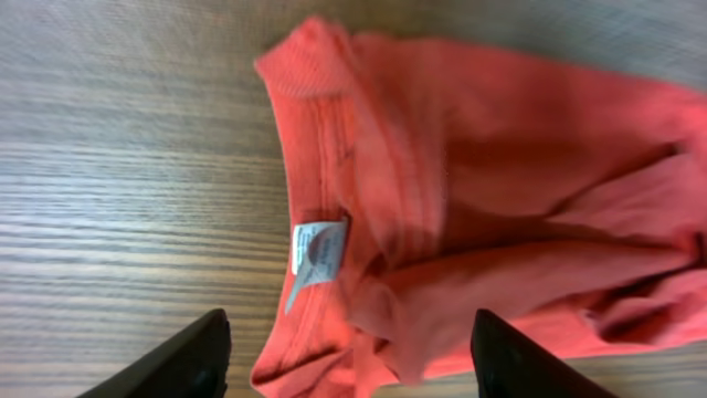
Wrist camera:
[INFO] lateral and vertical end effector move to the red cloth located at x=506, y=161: 69 millimetres to the right, then 17 millimetres up
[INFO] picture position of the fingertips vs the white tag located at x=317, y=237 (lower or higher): lower
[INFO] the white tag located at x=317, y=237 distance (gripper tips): 66 millimetres
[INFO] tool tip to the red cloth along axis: 82 millimetres
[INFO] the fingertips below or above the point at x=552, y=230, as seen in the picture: below
